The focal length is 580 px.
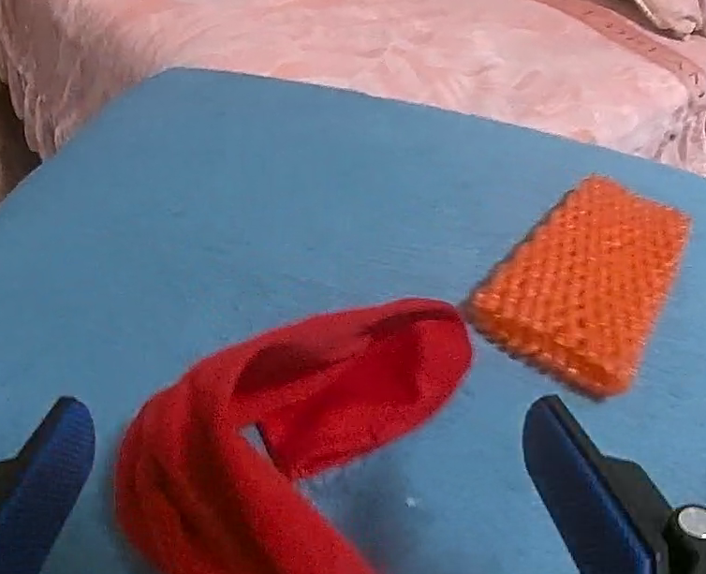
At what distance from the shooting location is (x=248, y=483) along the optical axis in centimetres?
10.4

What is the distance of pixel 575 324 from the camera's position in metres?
0.202

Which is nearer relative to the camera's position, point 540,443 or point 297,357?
point 540,443

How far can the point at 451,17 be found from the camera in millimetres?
664

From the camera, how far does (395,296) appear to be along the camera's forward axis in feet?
0.754

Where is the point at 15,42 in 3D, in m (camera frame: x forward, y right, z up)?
(0.957, -0.689, 0.498)

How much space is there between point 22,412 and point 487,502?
6.10 inches

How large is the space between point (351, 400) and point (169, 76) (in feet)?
0.961

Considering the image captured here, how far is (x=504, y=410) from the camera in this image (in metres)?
0.193

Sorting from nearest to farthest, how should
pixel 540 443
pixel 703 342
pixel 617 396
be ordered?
pixel 540 443 < pixel 617 396 < pixel 703 342

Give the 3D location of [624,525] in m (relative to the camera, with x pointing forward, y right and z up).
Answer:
(0.072, 0.040, -0.035)

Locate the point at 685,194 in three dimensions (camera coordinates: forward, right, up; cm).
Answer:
(31.6, 21.1, 5.5)

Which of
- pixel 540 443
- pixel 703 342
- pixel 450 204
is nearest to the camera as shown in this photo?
pixel 540 443

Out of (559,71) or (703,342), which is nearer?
(703,342)

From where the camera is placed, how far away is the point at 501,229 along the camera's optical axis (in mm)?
269

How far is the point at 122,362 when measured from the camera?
0.628 feet

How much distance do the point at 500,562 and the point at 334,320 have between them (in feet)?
0.293

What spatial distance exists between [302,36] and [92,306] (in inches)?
16.65

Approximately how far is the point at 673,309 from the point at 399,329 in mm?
151

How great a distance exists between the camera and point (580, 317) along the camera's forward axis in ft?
0.674

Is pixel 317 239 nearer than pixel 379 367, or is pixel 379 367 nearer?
pixel 379 367

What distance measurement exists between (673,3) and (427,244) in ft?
2.921

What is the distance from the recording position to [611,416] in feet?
0.637
